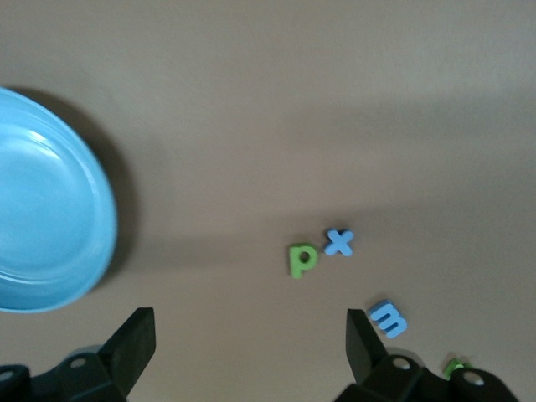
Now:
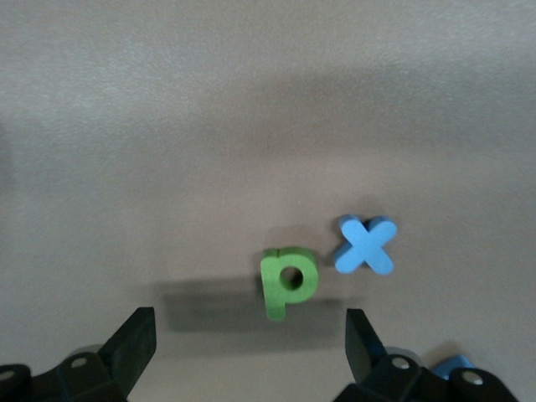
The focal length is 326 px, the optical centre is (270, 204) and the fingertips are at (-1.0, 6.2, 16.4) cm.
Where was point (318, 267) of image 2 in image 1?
[317, 252]
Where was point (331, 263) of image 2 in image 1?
[323, 250]
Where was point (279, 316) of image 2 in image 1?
[298, 276]
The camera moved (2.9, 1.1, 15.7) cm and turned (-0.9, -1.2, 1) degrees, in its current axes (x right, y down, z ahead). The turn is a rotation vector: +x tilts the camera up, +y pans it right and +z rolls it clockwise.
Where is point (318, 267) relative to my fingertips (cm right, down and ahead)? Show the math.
In image 1: (317, 252)
Lens distortion: small
Corrected for the turn = (317, 252) rotated by (0.9, 1.2, -1) degrees = (325, 246)
Disparity in y = 246 - 267 = -21 px
Pixels from centre = 246 - 204 = 42 px
Depth = (focal length * move down - pixels from centre * move ahead) / disparity = (326 * 1.1 - 42 * 15.7) / (-21) = (358.6 - 659.4) / (-21) = -300.8 / (-21) = 14.3 cm
Right of the camera = (x - centre x) * depth / focal length = (318 - 270) * 14.3 / 326 = 2.1 cm
Down from the camera = (y - centre y) * depth / focal length = (267 - 204) * 14.3 / 326 = 2.8 cm
Offset = (right, down, depth) - fingertips = (2.1, 2.8, 14.3) - (-1.0, 6.2, 16.4) = (3.1, -3.4, -2.1) cm
Would closing now pinch that exact spot? no
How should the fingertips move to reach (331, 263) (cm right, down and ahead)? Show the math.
In image 1: (323, 250)
Lens distortion: small
Corrected for the turn = (323, 250) rotated by (0.9, 1.2, -1) degrees = (331, 244)
Disparity in y = 244 - 263 = -19 px
Pixels from centre = 244 - 204 = 40 px
Depth = (focal length * move down - pixels from centre * move ahead) / disparity = (326 * 1.1 - 40 * 15.7) / (-19) = (358.6 - 628) / (-19) = -269.4 / (-19) = 14.2 cm
Right of the camera = (x - centre x) * depth / focal length = (331 - 270) * 14.2 / 326 = 2.7 cm
Down from the camera = (y - centre y) * depth / focal length = (263 - 204) * 14.2 / 326 = 2.6 cm
Offset = (right, down, depth) - fingertips = (2.7, 2.6, 14.2) - (-1.0, 6.2, 16.4) = (3.7, -3.6, -2.2) cm
Would closing now pinch that exact spot? no
